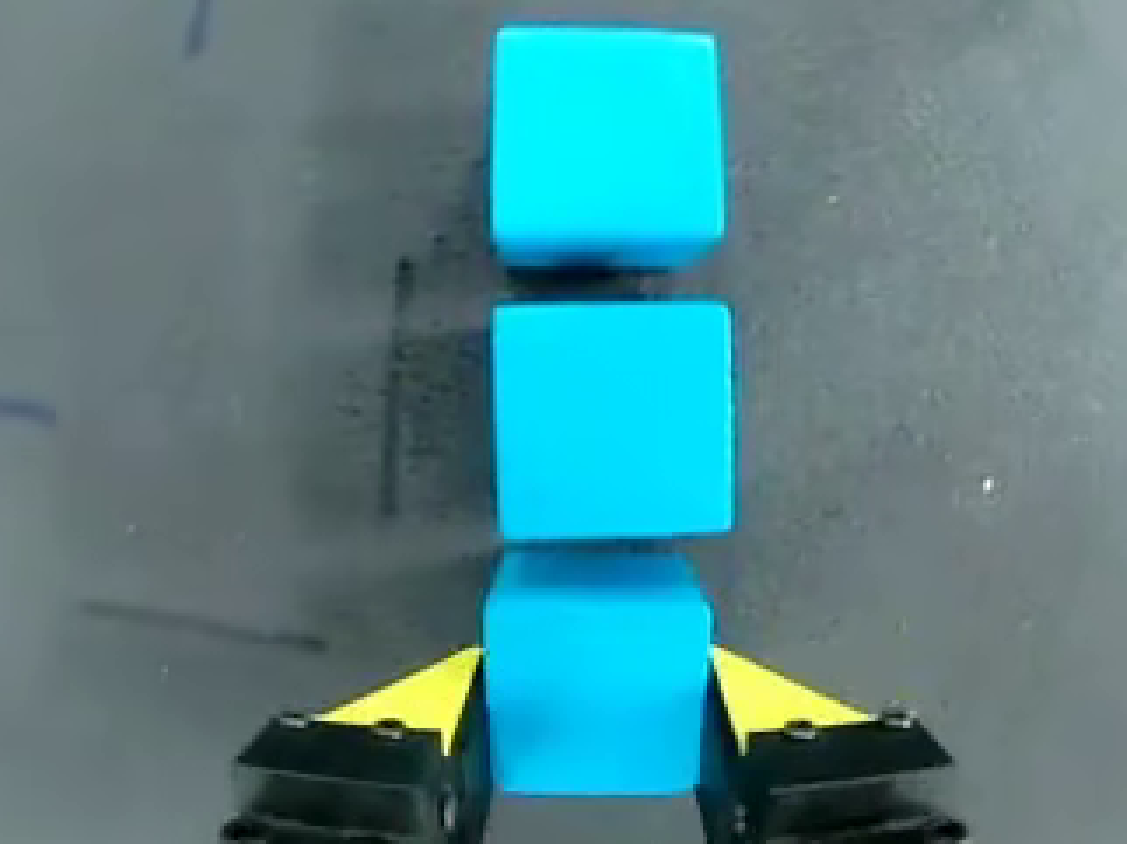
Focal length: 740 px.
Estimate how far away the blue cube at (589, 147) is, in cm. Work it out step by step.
Actual size ≈ 3.0 cm
Edges: (491, 147), (722, 147)
Size in the image = 722 - 491 = 231 px
Depth = focal length × actual size / size in the image = 740 × 3.0 / 231 = 9.6 cm
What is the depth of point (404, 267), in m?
0.119
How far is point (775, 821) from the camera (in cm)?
6.3
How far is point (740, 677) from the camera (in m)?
0.093
